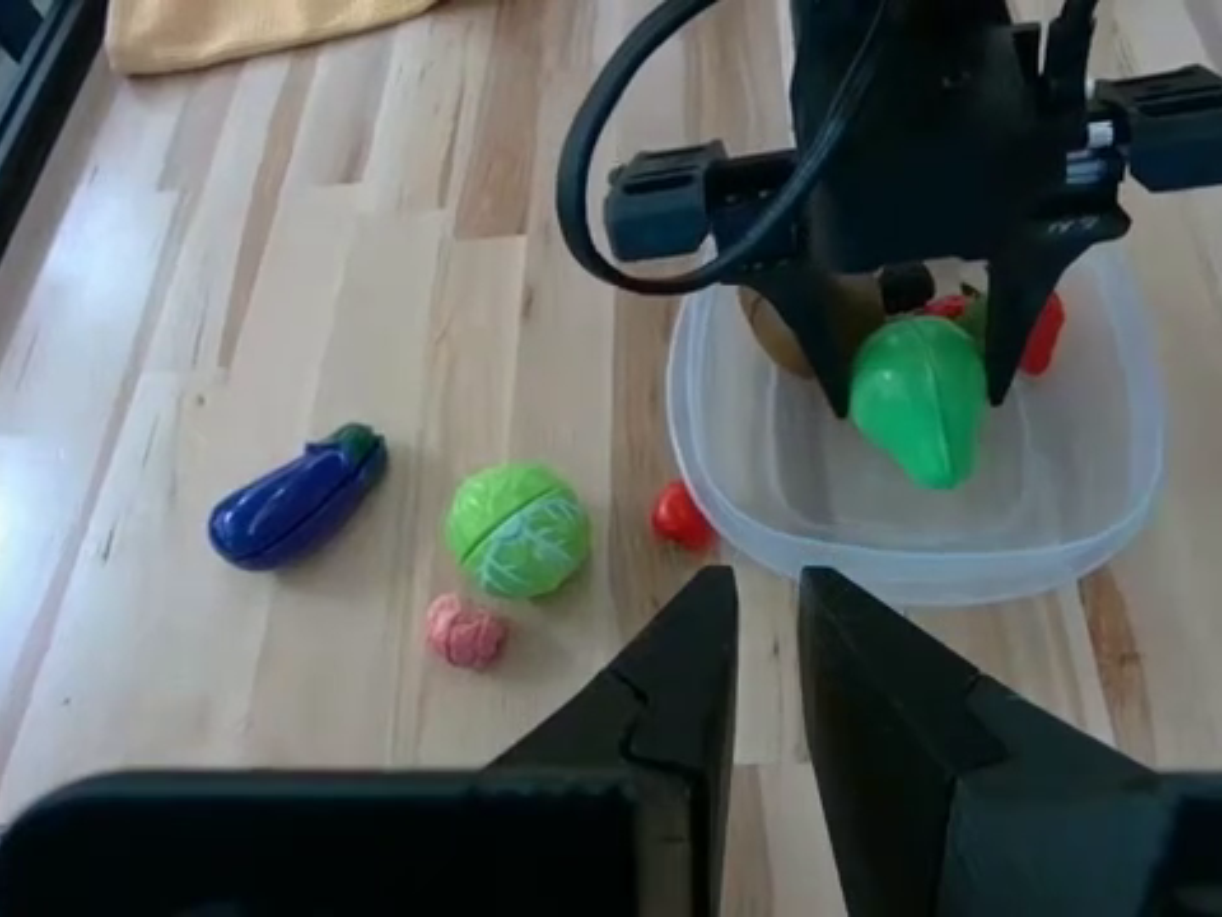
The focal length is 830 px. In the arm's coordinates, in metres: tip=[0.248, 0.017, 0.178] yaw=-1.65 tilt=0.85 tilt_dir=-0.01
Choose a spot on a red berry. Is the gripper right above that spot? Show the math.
Red berry: pixel (681, 518)
Going straight down, the gripper lands at: (785, 795)
Offset right in the image ~ -0.036 m
Offset up in the image ~ 0.097 m
Image right, in the arm's axes = (cos(yaw), sin(yaw)) = (cos(-1.65), sin(-1.65)) = (-0.079, -0.997)
Image up, in the arm's axes = (-sin(yaw), cos(yaw)) = (0.997, -0.079)
Move = offset right * image right + offset up * image up = -0.036 * (-0.079, -0.997) + 0.097 * (0.997, -0.079) = (0.100, 0.028) m
Goal = tip + move = (0.248, 0.017) + (0.100, 0.028) = (0.348, 0.045) m
Length of the move = sqrt(0.100**2 + 0.028**2) = 0.104 m
Lined up (within 0.02 m)? 0.104 >= 0.02, so no
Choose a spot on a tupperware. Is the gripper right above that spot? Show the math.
Tupperware: pixel (1108, 513)
Going straight down, the gripper lands at: (785, 795)
Offset right in the image ~ 0.127 m
Offset up in the image ~ 0.098 m
Image right, in the arm's axes = (cos(yaw), sin(yaw)) = (cos(-1.65), sin(-1.65)) = (-0.079, -0.997)
Image up, in the arm's axes = (-sin(yaw), cos(yaw)) = (0.997, -0.079)
Move = offset right * image right + offset up * image up = 0.127 * (-0.079, -0.997) + 0.098 * (0.997, -0.079) = (0.088, -0.134) m
Goal = tip + move = (0.248, 0.017) + (0.088, -0.134) = (0.336, -0.117) m
Length of the move = sqrt(0.088**2 + (-0.134)**2) = 0.160 m
Lined up (within 0.02 m)? 0.160 >= 0.02, so no
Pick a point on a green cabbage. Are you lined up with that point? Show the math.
Green cabbage: pixel (515, 533)
Going straight down, the gripper lands at: (785, 795)
Offset right in the image ~ -0.092 m
Offset up in the image ~ 0.083 m
Image right, in the arm's axes = (cos(yaw), sin(yaw)) = (cos(-1.65), sin(-1.65)) = (-0.079, -0.997)
Image up, in the arm's axes = (-sin(yaw), cos(yaw)) = (0.997, -0.079)
Move = offset right * image right + offset up * image up = -0.092 * (-0.079, -0.997) + 0.083 * (0.997, -0.079) = (0.090, 0.085) m
Goal = tip + move = (0.248, 0.017) + (0.090, 0.085) = (0.338, 0.102) m
Length of the move = sqrt(0.090**2 + 0.085**2) = 0.124 m
Lined up (within 0.02 m)? 0.124 >= 0.02, so no
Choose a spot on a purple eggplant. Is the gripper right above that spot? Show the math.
Purple eggplant: pixel (296, 497)
Going straight down, the gripper lands at: (785, 795)
Offset right in the image ~ -0.182 m
Offset up in the image ~ 0.104 m
Image right, in the arm's axes = (cos(yaw), sin(yaw)) = (cos(-1.65), sin(-1.65)) = (-0.079, -0.997)
Image up, in the arm's axes = (-sin(yaw), cos(yaw)) = (0.997, -0.079)
Move = offset right * image right + offset up * image up = -0.182 * (-0.079, -0.997) + 0.104 * (0.997, -0.079) = (0.118, 0.173) m
Goal = tip + move = (0.248, 0.017) + (0.118, 0.173) = (0.366, 0.190) m
Length of the move = sqrt(0.118**2 + 0.173**2) = 0.209 m
Lined up (within 0.02 m)? 0.209 >= 0.02, so no
